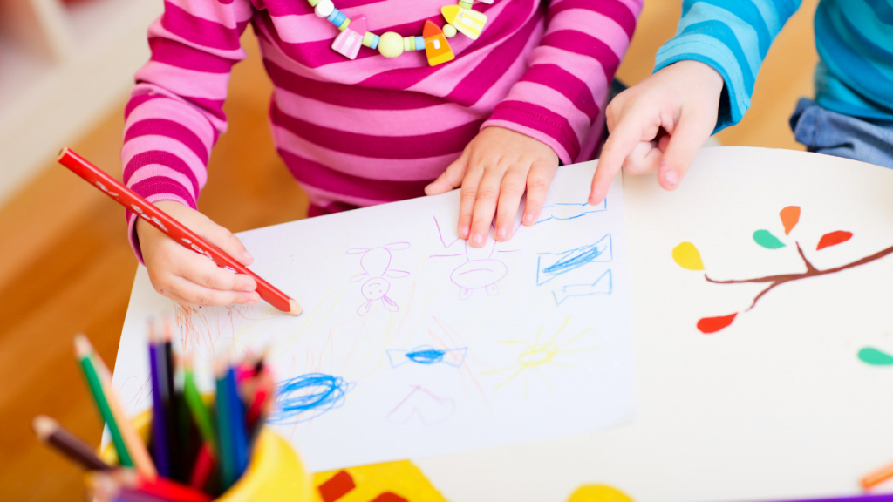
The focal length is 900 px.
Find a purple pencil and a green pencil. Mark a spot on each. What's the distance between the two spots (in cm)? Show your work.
Purple pencil: pixel (158, 407), depth: about 38.5 cm
Green pencil: pixel (100, 397), depth: about 38.6 cm
Gap across the image: about 2.5 cm
Depth gap = 38.6 - 38.5 = 0.1 cm
Distance = sqrt(gap across the image^2 + depth gap^2) = sqrt(2.5^2 + 0.1^2) = 2.5 cm
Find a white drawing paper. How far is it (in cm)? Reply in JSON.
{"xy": [425, 327], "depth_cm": 53.7}
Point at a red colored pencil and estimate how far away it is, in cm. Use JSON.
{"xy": [171, 227], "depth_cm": 53.8}
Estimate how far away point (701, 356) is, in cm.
48.6
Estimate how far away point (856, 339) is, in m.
0.481
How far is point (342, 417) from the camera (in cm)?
50.4
